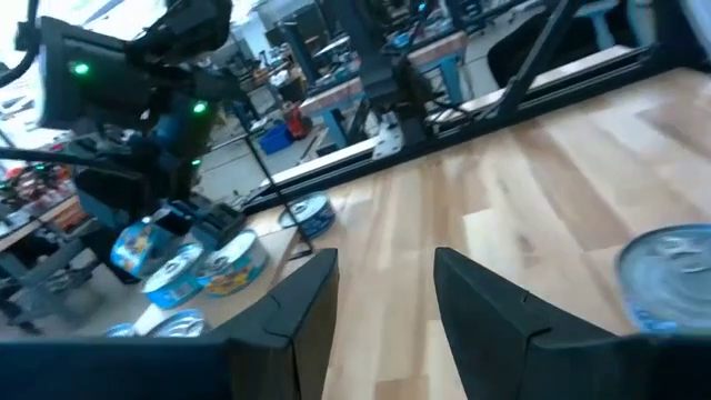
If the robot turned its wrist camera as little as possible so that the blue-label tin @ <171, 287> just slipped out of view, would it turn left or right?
right
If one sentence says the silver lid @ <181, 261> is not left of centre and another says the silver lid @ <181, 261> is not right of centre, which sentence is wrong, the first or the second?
the first
